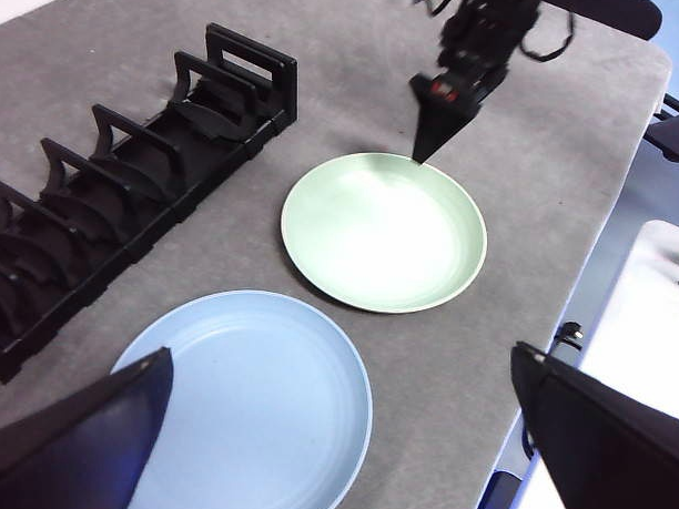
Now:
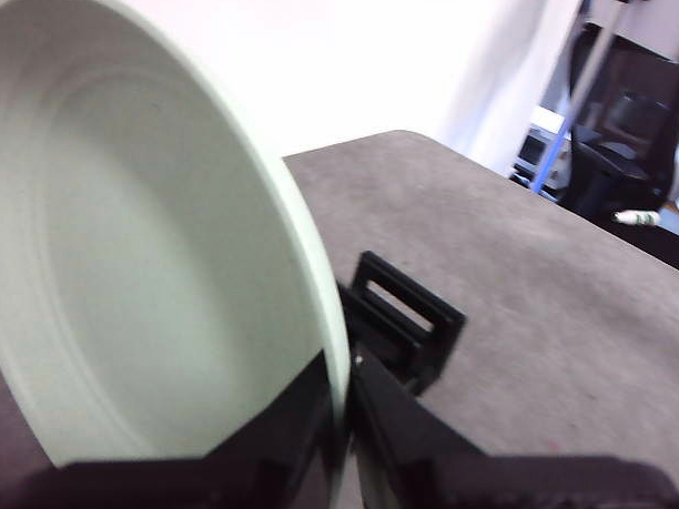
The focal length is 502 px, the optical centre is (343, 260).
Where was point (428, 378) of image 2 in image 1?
[283, 120]
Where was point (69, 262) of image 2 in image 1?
out of view
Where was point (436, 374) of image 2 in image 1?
[290, 116]
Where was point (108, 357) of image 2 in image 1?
out of view
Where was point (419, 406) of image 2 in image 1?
on the gripper
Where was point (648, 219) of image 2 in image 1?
out of view
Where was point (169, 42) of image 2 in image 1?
out of view
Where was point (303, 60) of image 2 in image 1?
out of view
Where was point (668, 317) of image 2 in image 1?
hidden
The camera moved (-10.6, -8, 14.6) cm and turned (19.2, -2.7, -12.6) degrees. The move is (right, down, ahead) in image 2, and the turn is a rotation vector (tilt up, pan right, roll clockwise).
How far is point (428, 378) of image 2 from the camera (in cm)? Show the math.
In image 1: (283, 120)
Lens distortion: small
Without the rotation = (283, 120) rotated by (-19.2, 2.7, 12.6) degrees = (321, 284)
Shift in x = 321 − 428 = -107 px
Pixels from centre = 321 − 343 = -22 px
Depth = (focal length × move right − pixels from centre × move ahead) / shift = (502 × (-10.6) − (-22) × 14.6) / (-107) = (-5321.2 − (-321.2)) / (-107) = -5000 / (-107) = 46.7 cm
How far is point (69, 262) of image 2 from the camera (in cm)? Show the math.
In image 1: out of view, so can't triangulate
Depth ≈ 19.1 cm
